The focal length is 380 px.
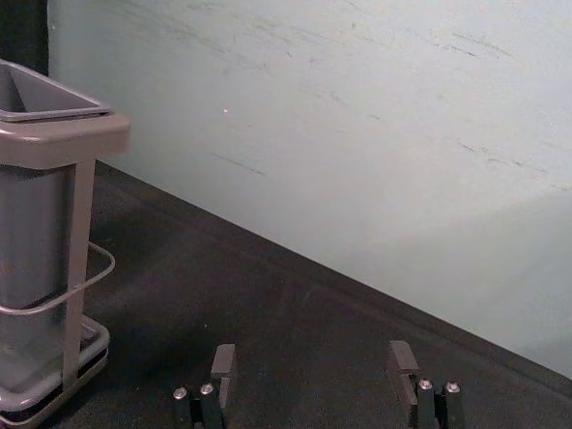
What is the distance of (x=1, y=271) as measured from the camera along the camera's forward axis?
0.166 m

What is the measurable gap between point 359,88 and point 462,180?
0.765ft

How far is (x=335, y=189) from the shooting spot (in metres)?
0.718

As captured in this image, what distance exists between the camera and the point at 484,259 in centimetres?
68.1

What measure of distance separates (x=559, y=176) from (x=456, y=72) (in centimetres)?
23.3

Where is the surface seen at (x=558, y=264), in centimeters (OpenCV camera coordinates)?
(46.8, 8.5, 64.5)

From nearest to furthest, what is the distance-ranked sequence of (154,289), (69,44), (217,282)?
(154,289) < (217,282) < (69,44)

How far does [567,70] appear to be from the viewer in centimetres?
54.6

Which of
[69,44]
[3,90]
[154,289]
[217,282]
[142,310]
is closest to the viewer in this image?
[3,90]

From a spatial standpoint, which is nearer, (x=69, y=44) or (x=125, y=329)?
(x=125, y=329)

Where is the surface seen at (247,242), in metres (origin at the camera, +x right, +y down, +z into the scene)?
(-0.042, 0.031, 0.423)

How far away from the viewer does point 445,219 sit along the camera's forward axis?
676 millimetres

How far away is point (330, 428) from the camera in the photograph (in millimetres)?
262

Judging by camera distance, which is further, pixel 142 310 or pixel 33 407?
pixel 142 310

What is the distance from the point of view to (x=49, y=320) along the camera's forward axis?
0.189 metres

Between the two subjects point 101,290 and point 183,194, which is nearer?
point 101,290

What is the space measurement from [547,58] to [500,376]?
1.522 ft

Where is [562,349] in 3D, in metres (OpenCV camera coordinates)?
(0.513, 0.250, 0.697)

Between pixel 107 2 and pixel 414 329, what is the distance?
0.779m

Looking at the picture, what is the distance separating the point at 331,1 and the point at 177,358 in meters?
0.577

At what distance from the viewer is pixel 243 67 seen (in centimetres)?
68.7

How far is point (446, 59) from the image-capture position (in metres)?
0.586

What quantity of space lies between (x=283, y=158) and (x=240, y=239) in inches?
13.20
